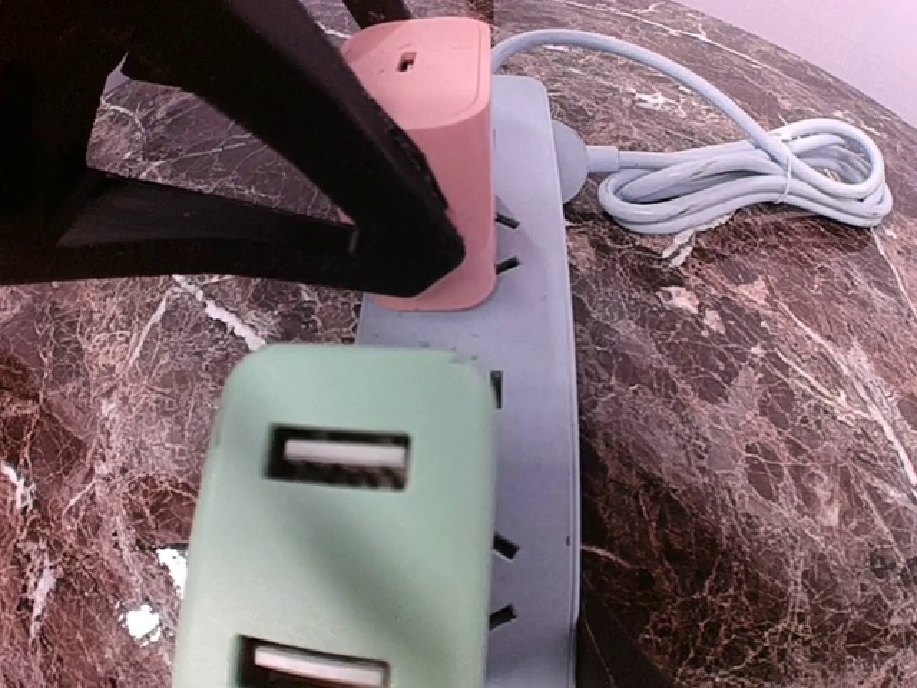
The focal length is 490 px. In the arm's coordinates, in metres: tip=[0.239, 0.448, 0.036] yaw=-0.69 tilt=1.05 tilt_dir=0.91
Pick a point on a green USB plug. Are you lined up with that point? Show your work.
Green USB plug: at (346, 531)
Spot straight below the gripper: (447, 594)
Error right in the image ≈ -0.008 m
Error up in the image ≈ 0.001 m
Image right, in the arm's axes = (cos(yaw), sin(yaw)) = (cos(-0.69), sin(-0.69)) = (0.771, -0.637)
Image up, in the arm's axes = (-sin(yaw), cos(yaw)) = (0.637, 0.771)
Move = error right × image right + error up × image up = -0.008 × (0.771, -0.637) + 0.001 × (0.637, 0.771) = (-0.006, 0.006) m
New position = tip + move = (0.239, 0.448) + (-0.006, 0.006) = (0.233, 0.454) m
Length of the move = √((-0.006)² + 0.006²) = 0.008 m
Lined up (within 0.02 m)? 0.008 < 0.02, so yes
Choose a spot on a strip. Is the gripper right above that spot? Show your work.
Strip: at (538, 373)
Spot straight below the gripper: (447, 594)
Error right in the image ≈ 0.018 m
Error up in the image ≈ 0.037 m
Image right, in the arm's axes = (cos(yaw), sin(yaw)) = (cos(-0.69), sin(-0.69)) = (0.771, -0.637)
Image up, in the arm's axes = (-sin(yaw), cos(yaw)) = (0.637, 0.771)
Move = error right × image right + error up × image up = 0.018 × (0.771, -0.637) + 0.037 × (0.637, 0.771) = (0.037, 0.017) m
New position = tip + move = (0.239, 0.448) + (0.037, 0.017) = (0.276, 0.465) m
Length of the move = √(0.037² + 0.017²) = 0.041 m
Lined up (within 0.02 m)? 0.041 ≥ 0.02, so no
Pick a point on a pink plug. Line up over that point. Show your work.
Pink plug: at (431, 145)
Spot straight below the gripper: (447, 594)
Error right in the image ≈ 0.001 m
Error up in the image ≈ 0.047 m
Image right, in the arm's axes = (cos(yaw), sin(yaw)) = (cos(-0.69), sin(-0.69)) = (0.771, -0.637)
Image up, in the arm's axes = (-sin(yaw), cos(yaw)) = (0.637, 0.771)
Move = error right × image right + error up × image up = 0.001 × (0.771, -0.637) + 0.047 × (0.637, 0.771) = (0.031, 0.036) m
New position = tip + move = (0.239, 0.448) + (0.031, 0.036) = (0.270, 0.484) m
Length of the move = √(0.031² + 0.036²) = 0.048 m
Lined up before the move (within 0.02 m)? 0.048 ≥ 0.02, so no
